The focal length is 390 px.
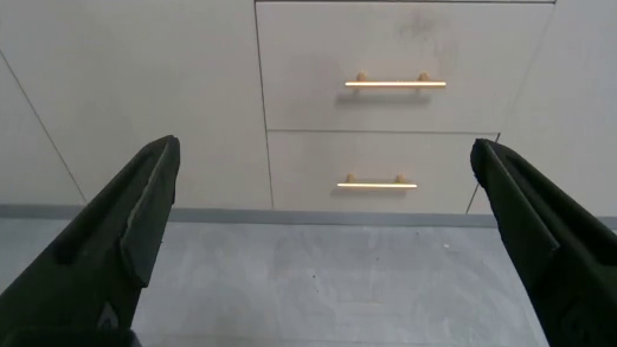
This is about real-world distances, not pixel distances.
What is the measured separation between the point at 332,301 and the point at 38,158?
0.64 m

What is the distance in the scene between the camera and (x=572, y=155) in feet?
2.49

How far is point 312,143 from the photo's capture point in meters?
0.72

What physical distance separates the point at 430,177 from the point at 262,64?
414 mm

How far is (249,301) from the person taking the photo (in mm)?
752

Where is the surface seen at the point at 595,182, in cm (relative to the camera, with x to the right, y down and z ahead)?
(59.9, 1.9, 82.1)

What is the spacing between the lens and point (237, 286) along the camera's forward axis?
2.547 ft

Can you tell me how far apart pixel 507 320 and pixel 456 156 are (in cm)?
32.5

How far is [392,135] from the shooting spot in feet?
2.33

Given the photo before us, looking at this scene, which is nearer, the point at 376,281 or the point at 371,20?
the point at 371,20

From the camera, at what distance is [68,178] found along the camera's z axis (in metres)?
0.79

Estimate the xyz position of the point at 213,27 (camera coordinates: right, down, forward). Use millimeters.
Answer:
(-138, -212, 552)

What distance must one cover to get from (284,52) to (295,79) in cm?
5.1

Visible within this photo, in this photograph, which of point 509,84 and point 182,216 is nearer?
point 509,84

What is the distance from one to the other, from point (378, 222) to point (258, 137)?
362 mm

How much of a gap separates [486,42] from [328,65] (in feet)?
0.78

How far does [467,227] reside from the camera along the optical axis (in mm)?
888

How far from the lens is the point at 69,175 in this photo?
783mm

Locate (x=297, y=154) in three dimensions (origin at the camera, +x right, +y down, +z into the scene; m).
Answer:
(-0.021, -0.037, 0.740)

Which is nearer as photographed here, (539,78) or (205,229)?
(539,78)

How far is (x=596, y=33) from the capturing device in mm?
574
